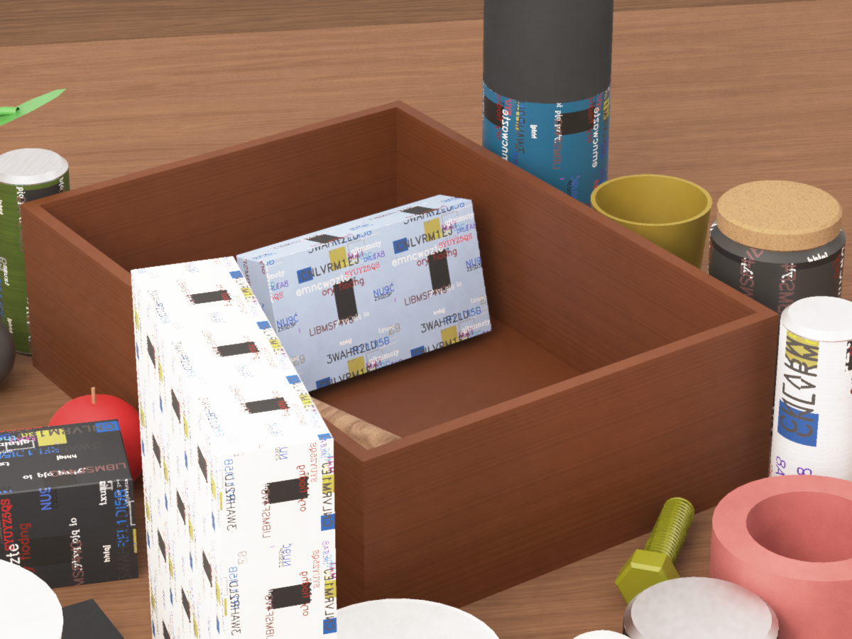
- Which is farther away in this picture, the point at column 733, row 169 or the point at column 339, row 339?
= point at column 733, row 169
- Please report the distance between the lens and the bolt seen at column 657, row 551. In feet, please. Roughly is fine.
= 5
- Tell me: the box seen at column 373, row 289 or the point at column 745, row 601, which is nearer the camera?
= point at column 745, row 601
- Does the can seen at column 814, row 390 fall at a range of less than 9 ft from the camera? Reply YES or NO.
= YES
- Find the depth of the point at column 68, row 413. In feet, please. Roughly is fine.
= 5
